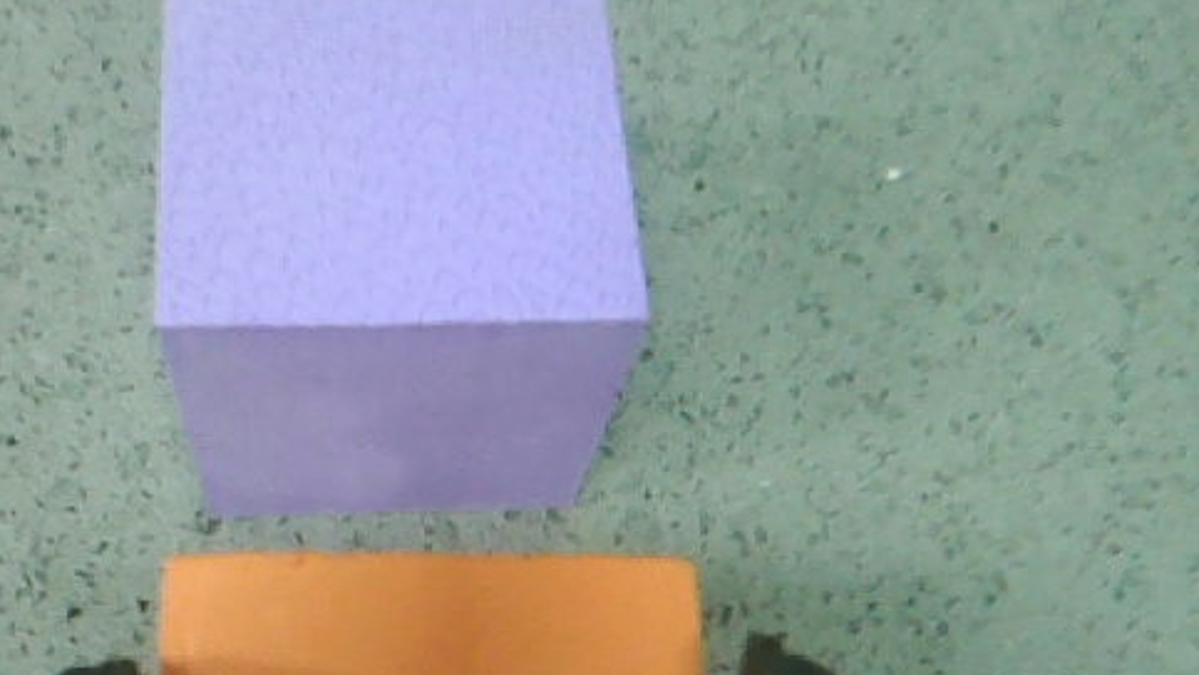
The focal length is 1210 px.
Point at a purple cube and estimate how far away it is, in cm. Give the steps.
Location: (400, 289)
Edges: (160, 230), (636, 230)
Span in pixels = 636 - 160 = 476 px
Actual span: about 5.9 cm
Depth = focal length * actual span / span in pixels = 1210 * 5.9 / 476 = 15.0 cm
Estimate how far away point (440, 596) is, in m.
0.134
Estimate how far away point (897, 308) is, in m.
0.222
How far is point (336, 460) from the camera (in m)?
0.181
